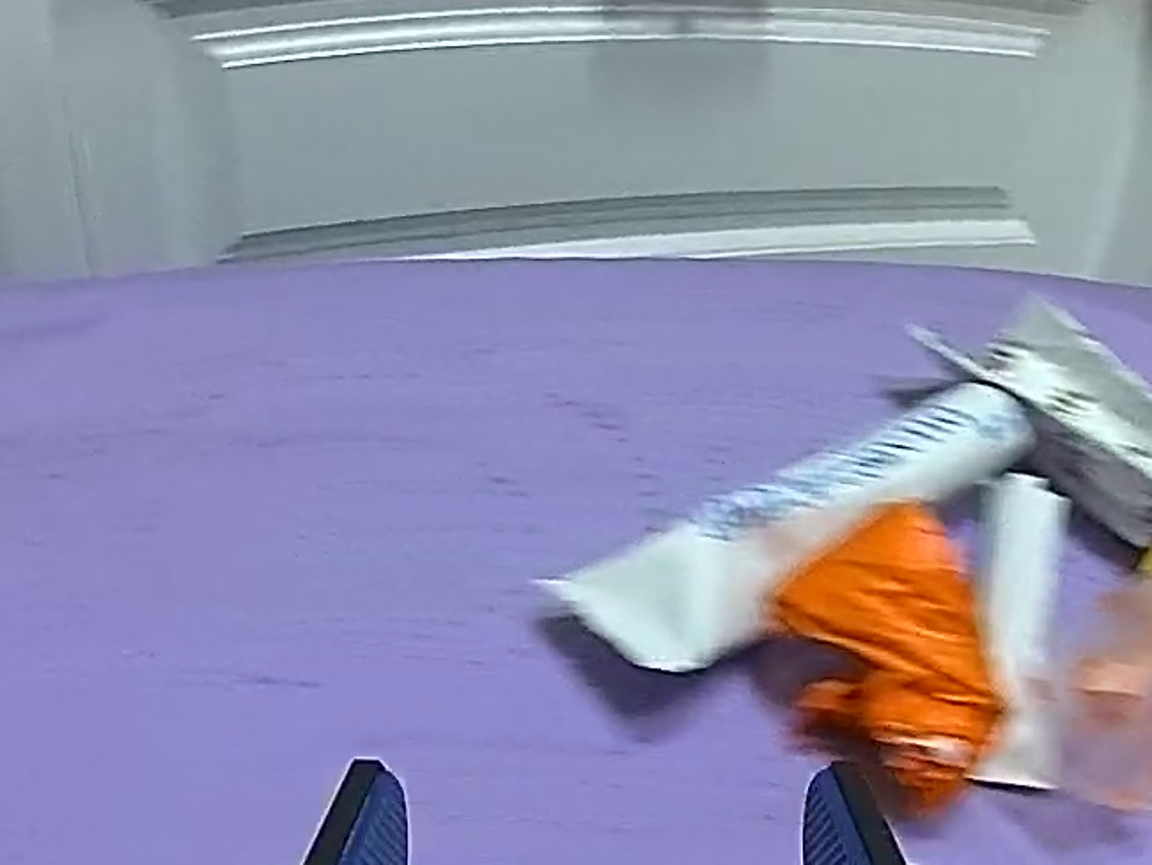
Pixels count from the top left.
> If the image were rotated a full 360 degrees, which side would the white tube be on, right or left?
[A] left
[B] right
B
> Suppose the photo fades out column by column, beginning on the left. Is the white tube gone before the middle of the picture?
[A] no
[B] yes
A
